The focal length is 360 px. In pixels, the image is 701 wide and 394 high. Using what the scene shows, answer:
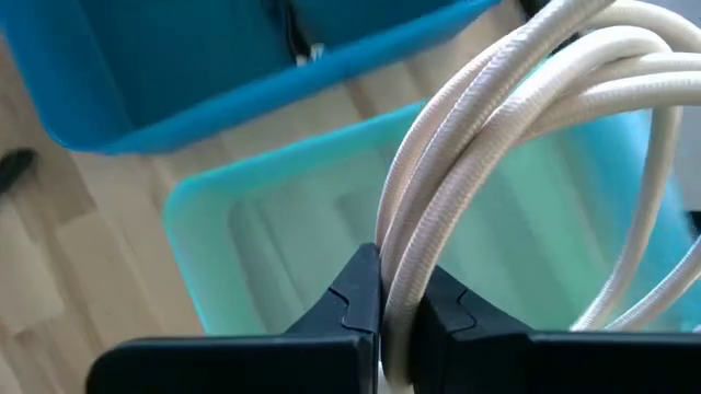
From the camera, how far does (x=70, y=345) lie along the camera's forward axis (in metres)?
0.22

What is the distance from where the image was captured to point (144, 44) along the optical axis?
0.23m

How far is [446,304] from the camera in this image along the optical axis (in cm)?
6.8

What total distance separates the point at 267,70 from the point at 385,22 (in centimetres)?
8.8

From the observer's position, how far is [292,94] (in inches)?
8.45

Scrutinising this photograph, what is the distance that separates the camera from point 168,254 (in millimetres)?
231

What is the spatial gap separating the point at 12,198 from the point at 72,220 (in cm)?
3.8

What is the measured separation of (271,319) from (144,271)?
8.8cm

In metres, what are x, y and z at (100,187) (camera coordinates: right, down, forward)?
(-0.167, -0.006, 0.228)

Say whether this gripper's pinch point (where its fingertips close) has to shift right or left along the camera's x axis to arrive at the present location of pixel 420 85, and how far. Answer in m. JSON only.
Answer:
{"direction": "right", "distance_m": 0.033}

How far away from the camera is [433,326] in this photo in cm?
6.7

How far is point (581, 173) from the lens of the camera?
0.24 metres

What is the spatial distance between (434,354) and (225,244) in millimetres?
195

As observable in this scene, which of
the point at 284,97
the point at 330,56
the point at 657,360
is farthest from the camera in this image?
the point at 284,97

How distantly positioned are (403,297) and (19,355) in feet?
0.91

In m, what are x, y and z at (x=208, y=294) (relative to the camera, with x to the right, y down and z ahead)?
(-0.097, 0.063, 0.229)

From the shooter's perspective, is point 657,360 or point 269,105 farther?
point 269,105

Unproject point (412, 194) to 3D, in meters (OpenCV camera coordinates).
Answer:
(0.012, -0.001, 0.077)

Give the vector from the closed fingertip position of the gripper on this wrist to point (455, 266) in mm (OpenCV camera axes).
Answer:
(55, 28, 132)

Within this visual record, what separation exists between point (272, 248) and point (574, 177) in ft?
0.70

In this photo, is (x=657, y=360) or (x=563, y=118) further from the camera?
(x=563, y=118)

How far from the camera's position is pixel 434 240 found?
0.07 m

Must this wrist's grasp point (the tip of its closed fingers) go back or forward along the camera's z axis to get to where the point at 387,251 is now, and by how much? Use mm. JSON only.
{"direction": "back", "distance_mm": 26}

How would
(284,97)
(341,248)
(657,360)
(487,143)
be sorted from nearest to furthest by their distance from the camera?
(657,360), (487,143), (284,97), (341,248)

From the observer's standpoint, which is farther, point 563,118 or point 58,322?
point 58,322

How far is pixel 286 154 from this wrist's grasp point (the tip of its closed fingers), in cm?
9.7

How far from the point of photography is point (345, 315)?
0.06 meters
